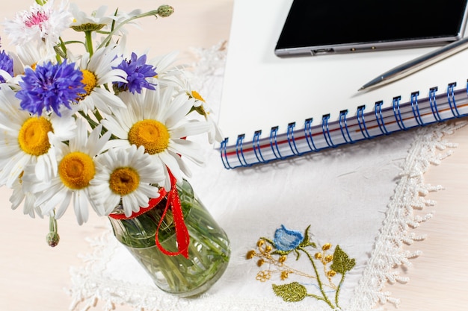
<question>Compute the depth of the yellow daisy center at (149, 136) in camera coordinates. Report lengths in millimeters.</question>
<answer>about 565 mm</answer>
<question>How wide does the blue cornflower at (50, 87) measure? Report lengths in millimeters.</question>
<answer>about 38 mm</answer>
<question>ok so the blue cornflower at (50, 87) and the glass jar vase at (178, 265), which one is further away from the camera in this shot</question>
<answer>the glass jar vase</answer>
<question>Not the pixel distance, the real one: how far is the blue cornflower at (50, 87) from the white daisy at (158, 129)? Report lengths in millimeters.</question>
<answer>about 81 mm</answer>
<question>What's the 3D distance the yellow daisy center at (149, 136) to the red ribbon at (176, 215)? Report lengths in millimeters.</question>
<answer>about 81 mm</answer>
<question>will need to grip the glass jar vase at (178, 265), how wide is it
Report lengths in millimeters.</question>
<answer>about 68 mm</answer>
